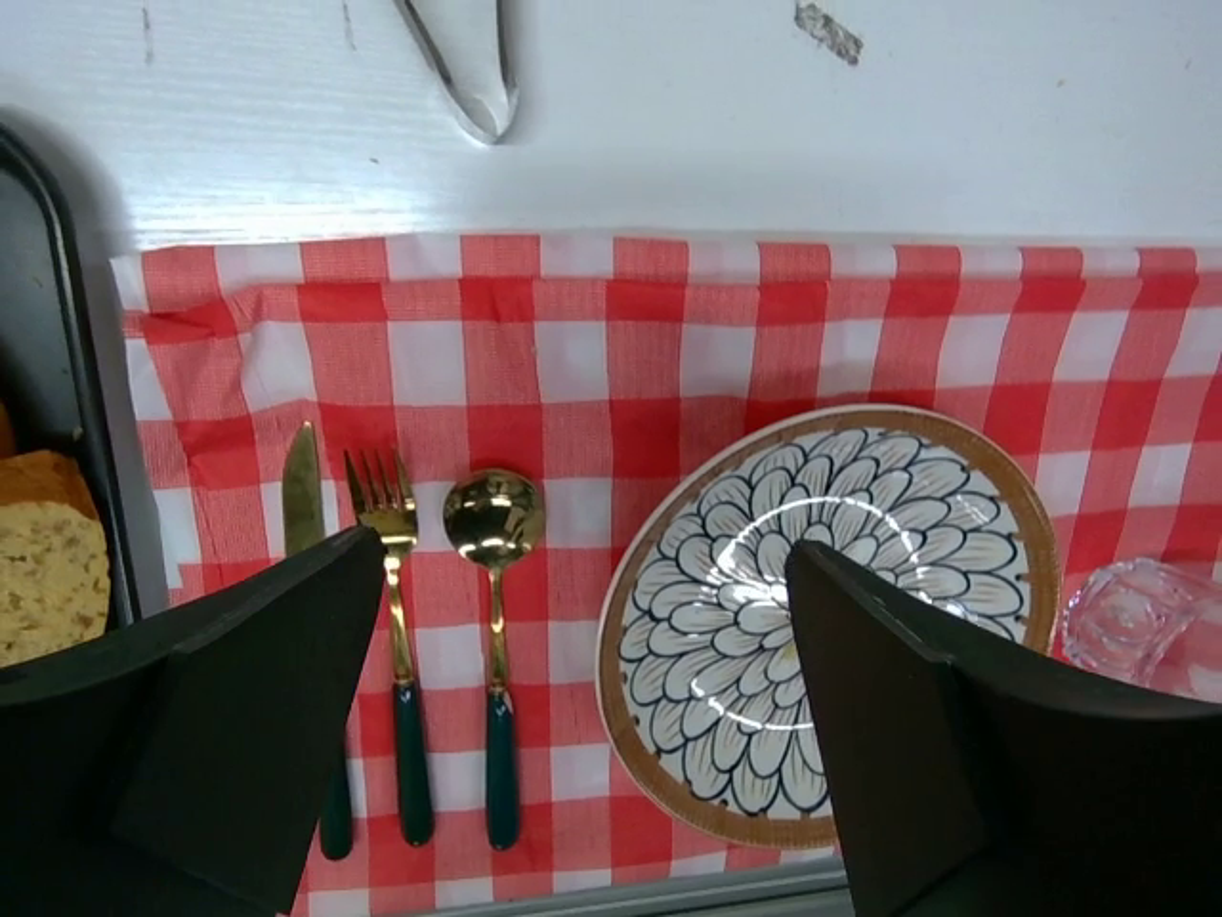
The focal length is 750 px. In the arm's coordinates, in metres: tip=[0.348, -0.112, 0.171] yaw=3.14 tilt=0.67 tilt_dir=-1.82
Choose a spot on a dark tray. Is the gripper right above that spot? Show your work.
Dark tray: pixel (48, 367)
Going straight down, the gripper lands at: (525, 421)
Error right in the picture ≈ -0.168 m
Error up in the picture ≈ 0.023 m
Picture right, in the arm's axes = (cos(yaw), sin(yaw)) = (cos(3.14), sin(3.14)) = (-1.000, 0.002)
Picture up, in the arm's axes = (-sin(yaw), cos(yaw)) = (-0.002, -1.000)
Move = error right × picture right + error up × picture up = -0.168 × (-1.000, 0.002) + 0.023 × (-0.002, -1.000) = (0.168, -0.023) m
Target = tip + move = (0.348, -0.112) + (0.168, -0.023) = (0.516, -0.135) m
Length of the move = √(0.168² + (-0.023)²) = 0.170 m
Lined up (within 0.02 m)? 0.170 ≥ 0.02, so no
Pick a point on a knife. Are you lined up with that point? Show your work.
Knife: pixel (298, 486)
Going straight down, the gripper lands at: (525, 421)
Error right in the picture ≈ -0.087 m
Error up in the picture ≈ -0.025 m
Picture right, in the arm's axes = (cos(yaw), sin(yaw)) = (cos(3.14), sin(3.14)) = (-1.000, 0.002)
Picture up, in the arm's axes = (-sin(yaw), cos(yaw)) = (-0.002, -1.000)
Move = error right × picture right + error up × picture up = -0.087 × (-1.000, 0.002) + (-0.025) × (-0.002, -1.000) = (0.087, 0.025) m
Target = tip + move = (0.348, -0.112) + (0.087, 0.025) = (0.435, -0.087) m
Length of the move = √(0.087² + 0.025²) = 0.091 m
Lined up (within 0.02 m)? 0.091 ≥ 0.02, so no
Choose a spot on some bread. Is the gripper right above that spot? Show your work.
Bread: pixel (52, 539)
Going straight down, the gripper lands at: (525, 421)
Error right in the picture ≈ -0.158 m
Error up in the picture ≈ -0.030 m
Picture right, in the arm's axes = (cos(yaw), sin(yaw)) = (cos(3.14), sin(3.14)) = (-1.000, 0.002)
Picture up, in the arm's axes = (-sin(yaw), cos(yaw)) = (-0.002, -1.000)
Move = error right × picture right + error up × picture up = -0.158 × (-1.000, 0.002) + (-0.030) × (-0.002, -1.000) = (0.158, 0.030) m
Target = tip + move = (0.348, -0.112) + (0.158, 0.030) = (0.506, -0.082) m
Length of the move = √(0.158² + 0.030²) = 0.161 m
Lined up (within 0.02 m)? 0.161 ≥ 0.02, so no
